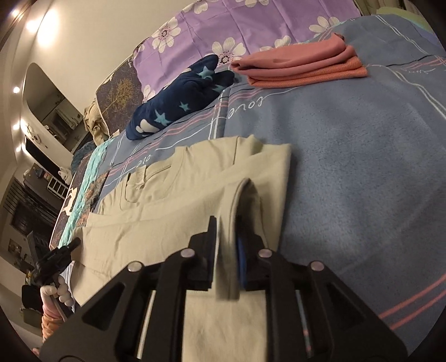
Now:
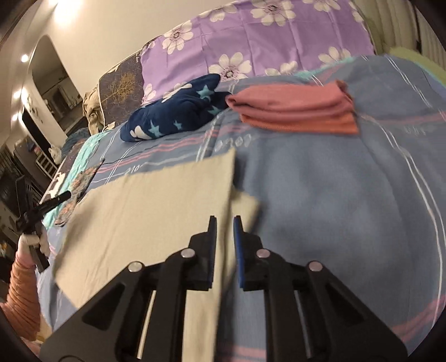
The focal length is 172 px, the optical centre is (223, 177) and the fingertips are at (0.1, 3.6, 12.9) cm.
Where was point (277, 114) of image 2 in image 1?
[284, 69]
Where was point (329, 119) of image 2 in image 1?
[337, 66]
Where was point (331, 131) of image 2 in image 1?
[342, 76]
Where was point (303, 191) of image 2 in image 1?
[333, 128]
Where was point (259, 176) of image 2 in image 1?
[282, 126]
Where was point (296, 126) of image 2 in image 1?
[305, 78]
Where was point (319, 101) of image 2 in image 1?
[323, 50]
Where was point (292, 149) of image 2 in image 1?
[307, 96]
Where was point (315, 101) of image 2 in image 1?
[320, 50]
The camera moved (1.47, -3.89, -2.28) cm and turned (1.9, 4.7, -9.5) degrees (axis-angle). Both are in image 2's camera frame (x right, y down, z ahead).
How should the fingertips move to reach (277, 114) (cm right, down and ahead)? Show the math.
Match in image 1: (284, 69)
Lens distortion: too large to triangulate
Estimated depth ≈ 23.2 cm
Right of the camera ≈ 8.0 cm
Down from the camera ≈ -9.2 cm
Offset = (right, down, depth) - fingertips = (8.0, -9.2, 23.2) - (0.1, 3.6, 12.9) = (7.9, -12.8, 10.3) cm
Between the fingers? no
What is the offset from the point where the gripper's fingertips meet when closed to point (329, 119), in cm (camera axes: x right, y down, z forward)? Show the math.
Match in image 1: (337, 66)
Lens distortion: too large to triangulate
Estimated depth ≈ 19.5 cm
Right of the camera ≈ 14.7 cm
Down from the camera ≈ -8.0 cm
Offset = (right, down, depth) - fingertips = (14.7, -8.0, 19.5) - (0.1, 3.6, 12.9) = (14.6, -11.6, 6.6) cm
Between the fingers? no
